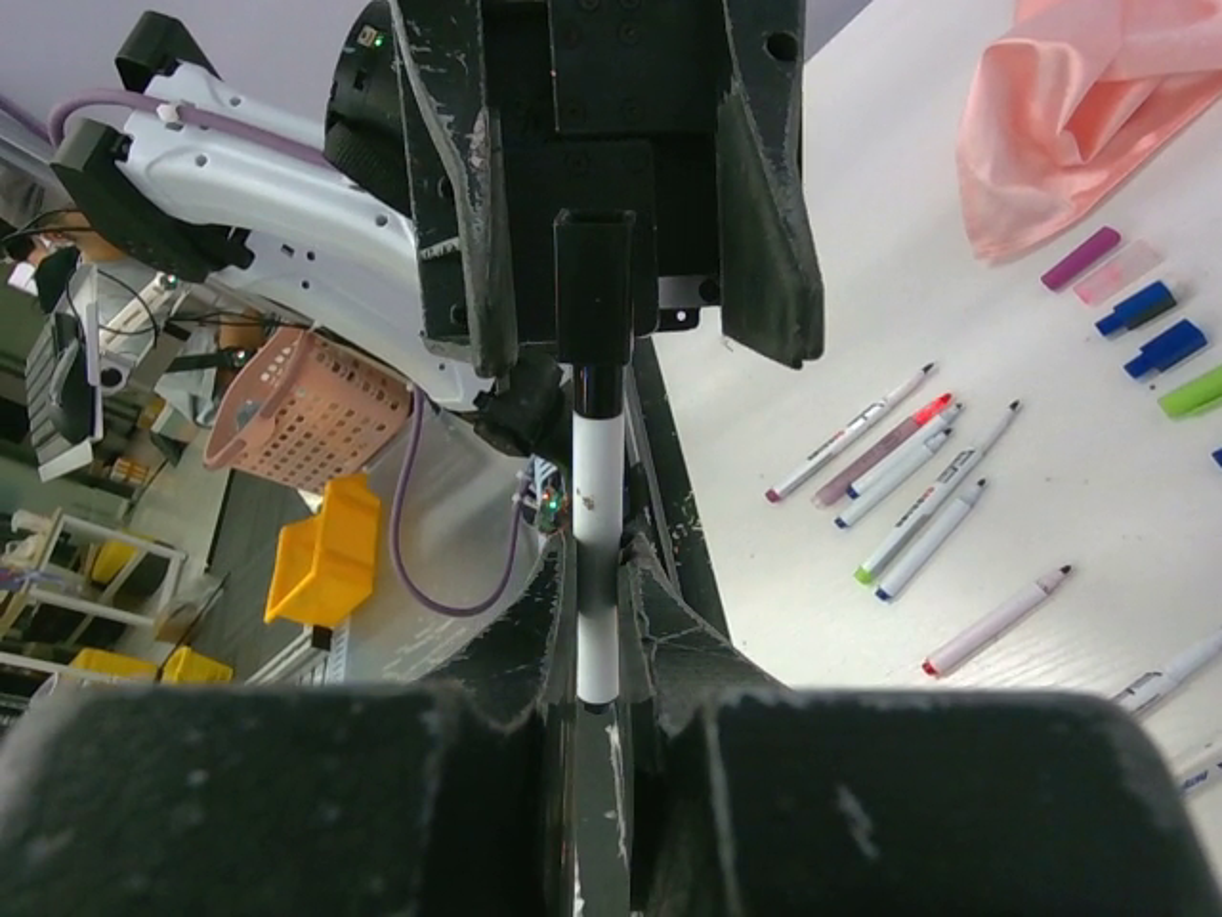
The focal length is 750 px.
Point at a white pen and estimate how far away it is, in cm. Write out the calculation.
Position in the image: (913, 520)
Opposite edges: (860, 581), (1017, 402)
Span in pixels = sqrt((1017 - 860)**2 + (581 - 402)**2) = 238 px
Real span ~ 13.3 cm
Depth = focal length * real span / span in pixels = 750 * 13.3 / 238 = 41.9 cm
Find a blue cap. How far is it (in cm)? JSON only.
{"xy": [1180, 339], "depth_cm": 36.1}
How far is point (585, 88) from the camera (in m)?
0.17
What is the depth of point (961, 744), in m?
0.03
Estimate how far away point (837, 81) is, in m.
0.65
